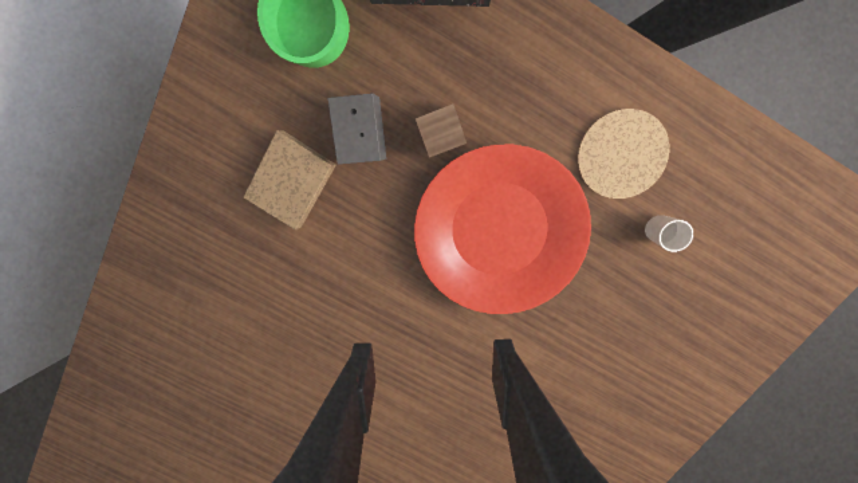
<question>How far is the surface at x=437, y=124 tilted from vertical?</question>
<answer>90 deg</answer>
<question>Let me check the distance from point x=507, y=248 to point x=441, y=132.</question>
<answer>0.14m</answer>
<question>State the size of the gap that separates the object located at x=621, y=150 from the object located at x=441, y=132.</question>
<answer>0.11m</answer>
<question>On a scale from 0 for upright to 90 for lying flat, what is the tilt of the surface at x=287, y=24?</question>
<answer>90 deg</answer>
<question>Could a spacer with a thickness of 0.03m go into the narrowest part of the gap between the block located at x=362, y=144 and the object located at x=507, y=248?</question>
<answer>yes</answer>
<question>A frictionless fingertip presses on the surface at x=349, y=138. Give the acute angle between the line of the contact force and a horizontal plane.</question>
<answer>90 deg</answer>
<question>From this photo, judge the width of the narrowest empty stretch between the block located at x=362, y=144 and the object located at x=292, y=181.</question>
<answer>0.01m</answer>
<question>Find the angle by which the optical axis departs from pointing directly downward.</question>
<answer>15 deg</answer>
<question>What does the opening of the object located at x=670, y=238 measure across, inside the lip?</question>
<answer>0.03m</answer>
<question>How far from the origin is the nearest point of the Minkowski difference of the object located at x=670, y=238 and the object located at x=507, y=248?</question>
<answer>0.06m</answer>
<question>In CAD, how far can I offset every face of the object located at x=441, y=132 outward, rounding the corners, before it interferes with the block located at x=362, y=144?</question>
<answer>0.04m</answer>
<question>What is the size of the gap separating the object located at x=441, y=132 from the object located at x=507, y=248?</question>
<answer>0.01m</answer>
